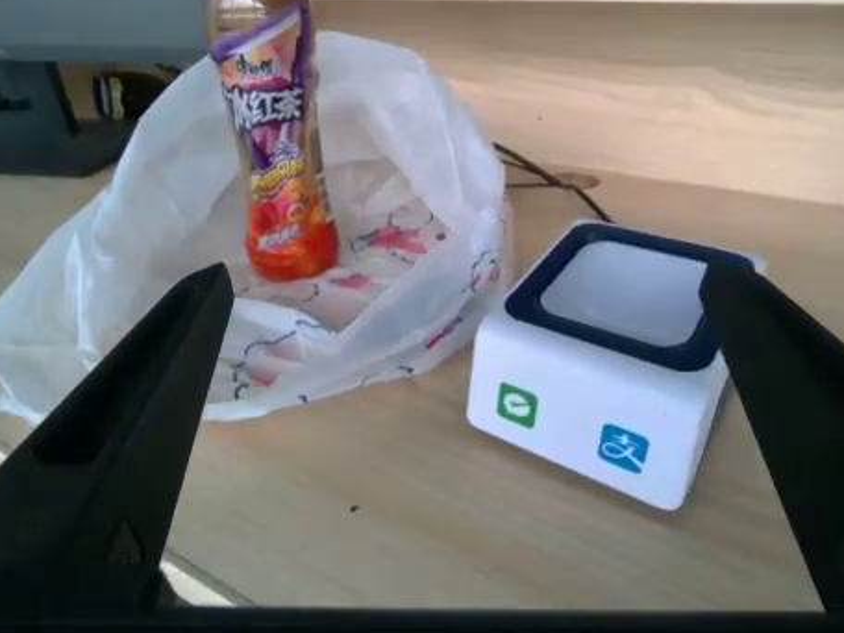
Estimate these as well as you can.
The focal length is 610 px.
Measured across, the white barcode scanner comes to 10 centimeters.
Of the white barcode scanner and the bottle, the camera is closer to the white barcode scanner.
